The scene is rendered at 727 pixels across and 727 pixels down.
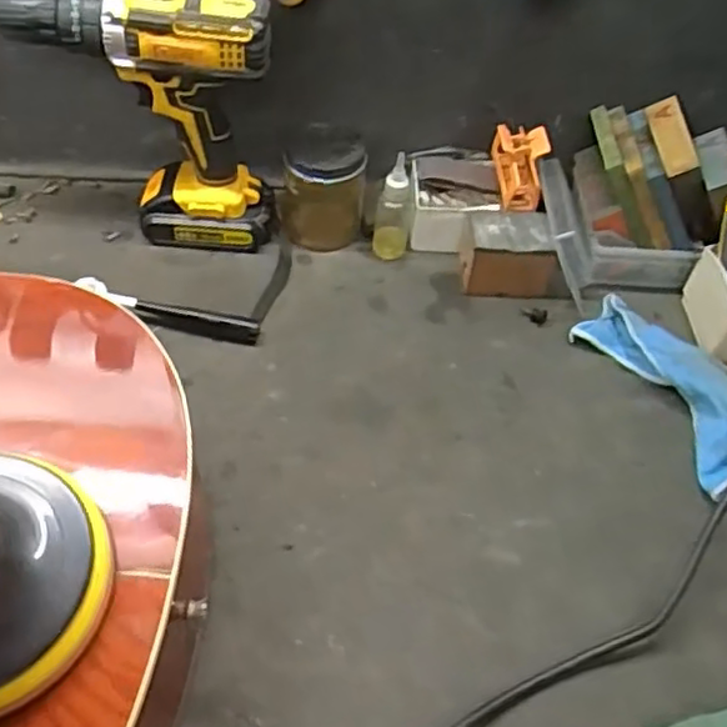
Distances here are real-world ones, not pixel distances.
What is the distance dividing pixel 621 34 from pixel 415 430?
0.357 meters

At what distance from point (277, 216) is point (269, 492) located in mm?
269

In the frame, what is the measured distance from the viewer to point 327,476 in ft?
1.771

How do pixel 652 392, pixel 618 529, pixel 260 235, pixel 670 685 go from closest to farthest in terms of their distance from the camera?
1. pixel 670 685
2. pixel 618 529
3. pixel 652 392
4. pixel 260 235

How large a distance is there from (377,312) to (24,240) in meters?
0.319

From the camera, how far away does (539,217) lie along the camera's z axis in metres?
0.647

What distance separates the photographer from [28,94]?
25.76 inches

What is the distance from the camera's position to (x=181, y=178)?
65.4 centimetres

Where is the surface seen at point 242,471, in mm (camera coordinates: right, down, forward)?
(-85, 76, 536)

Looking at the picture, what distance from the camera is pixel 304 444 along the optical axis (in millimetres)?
557

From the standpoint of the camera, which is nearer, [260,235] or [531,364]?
[531,364]

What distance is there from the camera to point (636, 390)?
60.2 centimetres

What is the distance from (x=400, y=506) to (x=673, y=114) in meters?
0.390

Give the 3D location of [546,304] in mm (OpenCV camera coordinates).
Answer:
(159, -52, 661)

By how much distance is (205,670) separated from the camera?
1.490 feet

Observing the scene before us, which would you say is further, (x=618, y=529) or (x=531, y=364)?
(x=531, y=364)

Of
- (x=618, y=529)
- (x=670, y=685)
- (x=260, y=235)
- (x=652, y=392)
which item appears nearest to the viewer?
(x=670, y=685)

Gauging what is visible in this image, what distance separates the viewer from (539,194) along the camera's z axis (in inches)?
25.71

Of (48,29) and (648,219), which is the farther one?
(648,219)

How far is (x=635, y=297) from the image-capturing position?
2.228ft

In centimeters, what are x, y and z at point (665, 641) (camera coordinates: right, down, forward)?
(19.0, 17.5, 48.0)

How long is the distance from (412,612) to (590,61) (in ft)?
1.511

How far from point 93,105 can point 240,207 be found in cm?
16.1
